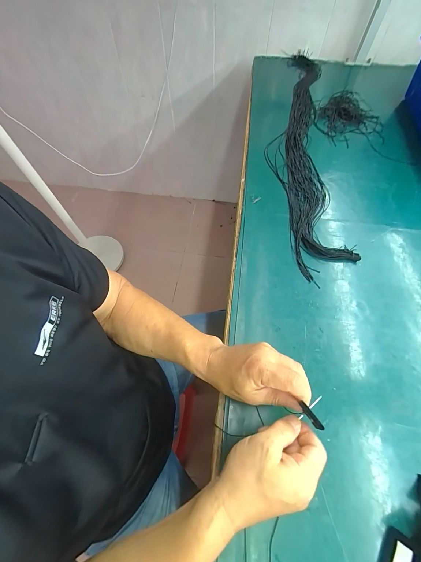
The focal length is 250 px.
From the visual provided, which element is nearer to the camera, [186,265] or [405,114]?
[405,114]

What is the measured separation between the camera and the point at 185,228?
1.48 meters

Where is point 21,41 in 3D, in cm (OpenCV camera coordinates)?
(-81.6, -103.4, 108.7)

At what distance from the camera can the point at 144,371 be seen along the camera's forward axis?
1.394ft

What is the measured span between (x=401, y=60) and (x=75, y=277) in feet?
4.21

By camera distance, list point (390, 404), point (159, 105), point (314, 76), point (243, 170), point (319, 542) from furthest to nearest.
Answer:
point (159, 105), point (314, 76), point (243, 170), point (390, 404), point (319, 542)

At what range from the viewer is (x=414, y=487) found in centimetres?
31.3

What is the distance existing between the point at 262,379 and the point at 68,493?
0.23 meters

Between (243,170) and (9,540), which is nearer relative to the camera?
(9,540)

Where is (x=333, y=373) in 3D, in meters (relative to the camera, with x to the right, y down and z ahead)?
(0.187, 0.141, 0.382)

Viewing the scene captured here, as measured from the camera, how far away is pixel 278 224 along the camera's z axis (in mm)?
523

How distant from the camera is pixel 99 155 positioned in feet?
4.60

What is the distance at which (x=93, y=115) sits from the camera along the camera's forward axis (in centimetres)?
125.5

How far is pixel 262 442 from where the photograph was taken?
0.839 feet

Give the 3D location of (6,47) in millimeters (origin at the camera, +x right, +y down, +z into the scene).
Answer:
(-909, -1038, 1120)

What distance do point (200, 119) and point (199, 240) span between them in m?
0.59

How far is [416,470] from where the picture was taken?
0.32 m

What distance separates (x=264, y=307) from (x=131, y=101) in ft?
4.04

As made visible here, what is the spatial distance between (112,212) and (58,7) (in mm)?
849

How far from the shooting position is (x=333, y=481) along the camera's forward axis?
0.32m

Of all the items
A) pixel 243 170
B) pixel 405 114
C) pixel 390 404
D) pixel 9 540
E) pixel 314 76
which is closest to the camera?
pixel 9 540

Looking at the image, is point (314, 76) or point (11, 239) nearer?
point (11, 239)

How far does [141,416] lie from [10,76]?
65.11 inches
